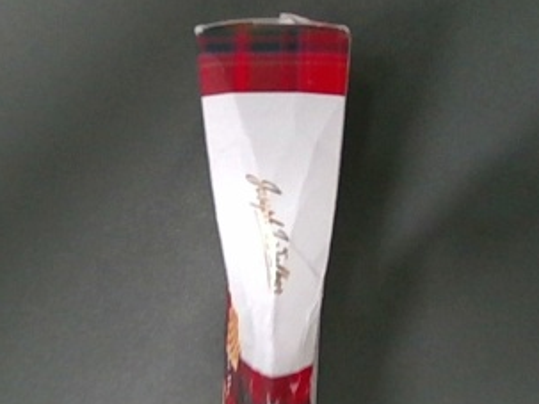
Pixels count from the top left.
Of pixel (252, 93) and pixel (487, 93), pixel (252, 93) is higher.
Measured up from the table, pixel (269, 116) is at 10.7 centimetres.
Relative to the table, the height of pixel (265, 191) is 10.9 centimetres.
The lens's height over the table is 28.5 centimetres.
